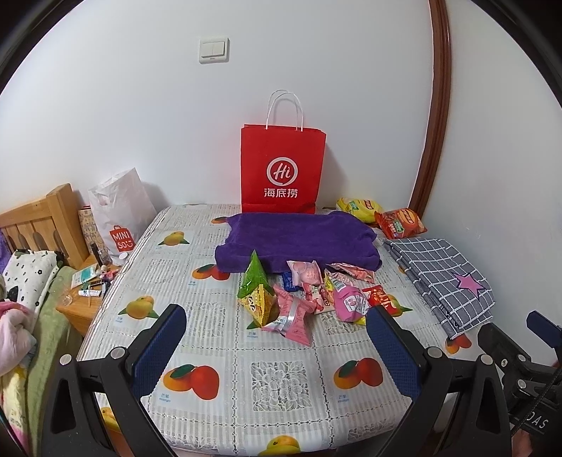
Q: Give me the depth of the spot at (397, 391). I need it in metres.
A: Approximately 0.223 metres.
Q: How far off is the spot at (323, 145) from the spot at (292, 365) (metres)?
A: About 0.528 metres, straight-line.
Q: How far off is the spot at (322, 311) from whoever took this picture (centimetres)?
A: It's roughly 36.3 centimetres from the lens.
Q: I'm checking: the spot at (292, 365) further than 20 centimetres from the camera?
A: yep
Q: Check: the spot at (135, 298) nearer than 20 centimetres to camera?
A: nope
